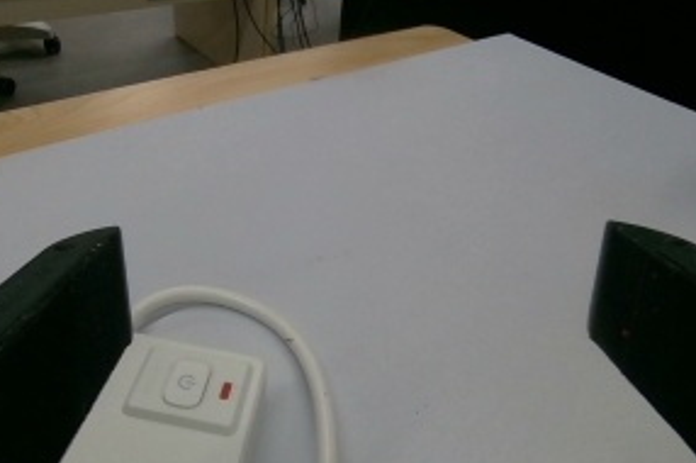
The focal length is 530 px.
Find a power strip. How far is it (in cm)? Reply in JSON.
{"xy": [159, 452], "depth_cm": 16.5}
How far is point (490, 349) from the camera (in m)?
0.242
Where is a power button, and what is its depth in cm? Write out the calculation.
Pixel: (191, 371)
Edge pixels: (179, 405), (194, 361)
Span in pixels = sqrt((194 - 179)^2 + (405 - 361)^2) = 46 px
Real span: about 1.6 cm
Distance from the camera = focal length * real span / span in pixels = 530 * 1.6 / 46 = 18.4 cm
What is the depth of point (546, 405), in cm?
22.1
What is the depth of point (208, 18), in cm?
175.3
